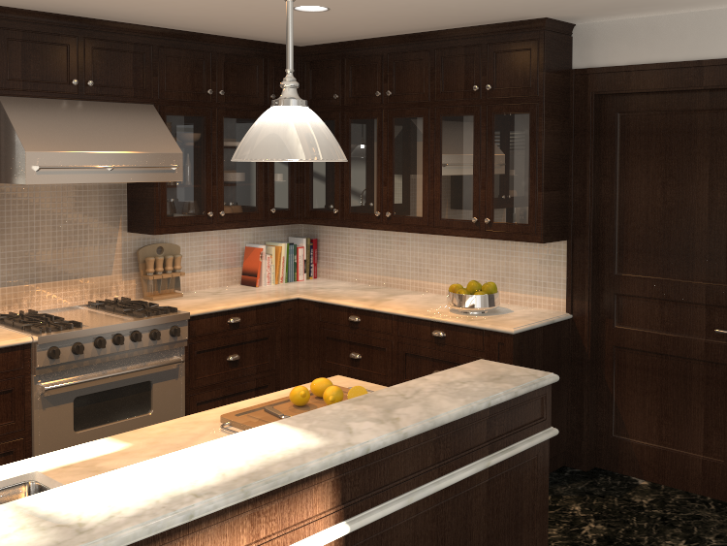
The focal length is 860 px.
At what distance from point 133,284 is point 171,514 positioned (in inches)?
152

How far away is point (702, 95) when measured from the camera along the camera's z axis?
14.5ft

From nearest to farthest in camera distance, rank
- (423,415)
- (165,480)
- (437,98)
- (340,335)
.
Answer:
(165,480) < (423,415) < (437,98) < (340,335)

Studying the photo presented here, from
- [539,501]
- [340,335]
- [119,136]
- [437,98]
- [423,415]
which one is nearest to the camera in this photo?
[423,415]

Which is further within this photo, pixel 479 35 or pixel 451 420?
pixel 479 35

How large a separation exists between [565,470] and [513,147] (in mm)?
1901

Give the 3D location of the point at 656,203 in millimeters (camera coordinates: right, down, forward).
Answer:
(1630, -386, 4690)

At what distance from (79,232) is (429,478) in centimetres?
343

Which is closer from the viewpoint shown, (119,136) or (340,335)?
(119,136)

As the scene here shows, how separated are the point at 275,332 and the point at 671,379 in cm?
244

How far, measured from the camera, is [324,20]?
4769mm

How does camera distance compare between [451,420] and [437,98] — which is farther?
[437,98]

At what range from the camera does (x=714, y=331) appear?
4.55 meters

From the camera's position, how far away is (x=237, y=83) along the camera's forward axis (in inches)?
219

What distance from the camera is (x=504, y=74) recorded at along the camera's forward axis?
482cm

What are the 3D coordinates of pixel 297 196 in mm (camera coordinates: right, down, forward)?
(-470, -543, 6052)

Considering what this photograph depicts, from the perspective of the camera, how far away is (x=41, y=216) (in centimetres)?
501

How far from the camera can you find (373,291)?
229 inches

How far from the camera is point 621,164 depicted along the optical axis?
4803 millimetres

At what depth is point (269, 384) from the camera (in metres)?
5.63

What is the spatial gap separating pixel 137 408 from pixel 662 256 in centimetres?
305

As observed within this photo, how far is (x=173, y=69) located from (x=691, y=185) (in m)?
3.11

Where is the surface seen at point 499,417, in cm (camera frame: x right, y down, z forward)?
(43, 45, 272)
